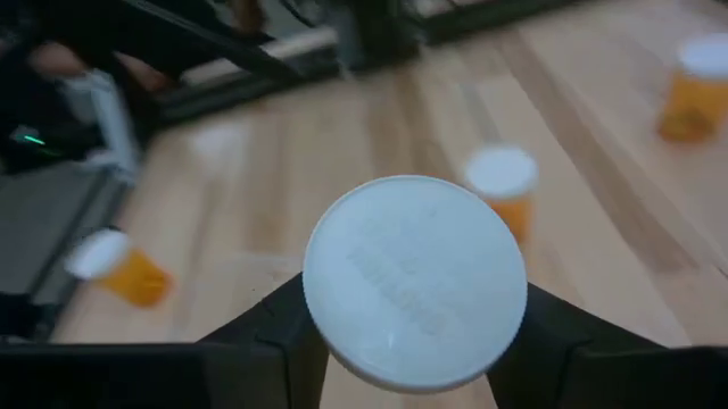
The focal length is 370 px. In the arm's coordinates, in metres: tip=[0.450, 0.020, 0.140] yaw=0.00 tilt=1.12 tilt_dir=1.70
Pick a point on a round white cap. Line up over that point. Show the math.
Round white cap: pixel (502, 170)
Where the gripper would land: (402, 271)
Offset right in the image ≈ 0.058 m
Offset up in the image ≈ 0.120 m
Image right, in the arm's axes = (cos(yaw), sin(yaw)) = (cos(0.00), sin(0.00)) = (1.000, 0.000)
Image up, in the arm's axes = (-sin(yaw), cos(yaw)) = (0.000, 1.000)
Move = offset right * image right + offset up * image up = 0.058 * (1.000, 0.000) + 0.120 * (0.000, 1.000) = (0.058, 0.120) m
Target = tip + move = (0.450, 0.020) + (0.058, 0.120) = (0.508, 0.140) m
Length of the move = sqrt(0.058^2 + 0.120^2) = 0.133 m
Already lined up (within 0.02 m)? 0.133 >= 0.02, so no
